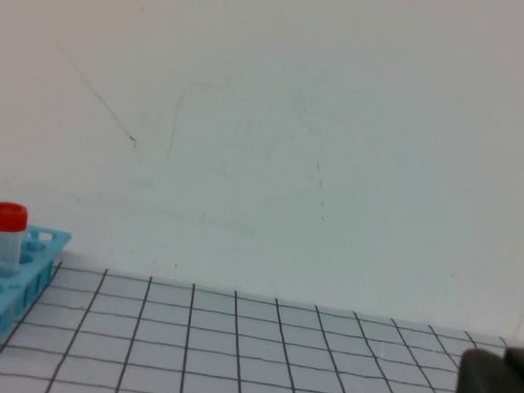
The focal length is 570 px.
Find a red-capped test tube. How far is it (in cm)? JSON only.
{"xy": [7, 216], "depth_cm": 46.3}
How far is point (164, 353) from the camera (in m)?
0.506
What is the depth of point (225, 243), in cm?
64.1
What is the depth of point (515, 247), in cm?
67.7
